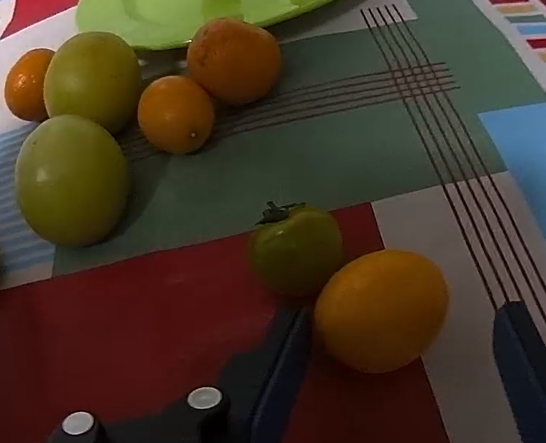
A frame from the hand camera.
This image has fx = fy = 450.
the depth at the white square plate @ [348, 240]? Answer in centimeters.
can't see any white square plate
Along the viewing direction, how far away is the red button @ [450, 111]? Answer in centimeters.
not in view
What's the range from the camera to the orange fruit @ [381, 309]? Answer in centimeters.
11 centimetres
